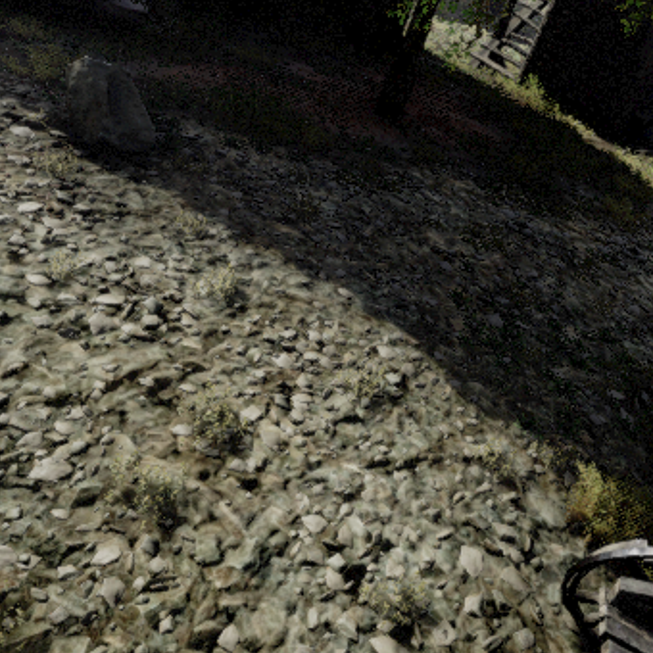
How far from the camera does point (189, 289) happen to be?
593 centimetres

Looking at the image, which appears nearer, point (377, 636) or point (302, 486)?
point (377, 636)

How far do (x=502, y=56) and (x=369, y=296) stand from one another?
14670 mm

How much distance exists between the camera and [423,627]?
3.93 meters

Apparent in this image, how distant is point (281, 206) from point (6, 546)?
16.0 ft

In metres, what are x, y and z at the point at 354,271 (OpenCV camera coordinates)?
(0.35, -0.63, 6.94)

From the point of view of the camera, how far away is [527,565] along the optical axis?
4.47 metres

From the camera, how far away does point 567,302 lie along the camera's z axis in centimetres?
782

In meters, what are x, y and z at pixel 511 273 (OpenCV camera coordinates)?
(2.53, -0.72, 7.99)

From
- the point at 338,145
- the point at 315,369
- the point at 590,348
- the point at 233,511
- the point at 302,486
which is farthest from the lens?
the point at 338,145

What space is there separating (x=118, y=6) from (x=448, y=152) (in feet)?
20.3

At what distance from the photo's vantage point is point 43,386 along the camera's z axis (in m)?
4.67

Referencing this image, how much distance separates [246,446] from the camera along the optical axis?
4.66 meters

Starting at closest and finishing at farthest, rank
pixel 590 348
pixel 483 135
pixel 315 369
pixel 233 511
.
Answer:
pixel 233 511 < pixel 315 369 < pixel 590 348 < pixel 483 135

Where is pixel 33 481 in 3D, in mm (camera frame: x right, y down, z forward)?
(-1696, 905, 4098)

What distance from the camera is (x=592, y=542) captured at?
472 centimetres

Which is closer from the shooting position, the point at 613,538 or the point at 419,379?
the point at 613,538

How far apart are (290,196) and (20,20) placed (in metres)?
5.51

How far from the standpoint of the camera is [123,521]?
158 inches

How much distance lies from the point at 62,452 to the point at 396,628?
236cm

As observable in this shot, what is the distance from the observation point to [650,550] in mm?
3467

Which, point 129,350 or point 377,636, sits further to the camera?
point 129,350

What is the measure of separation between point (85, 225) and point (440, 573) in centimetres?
447
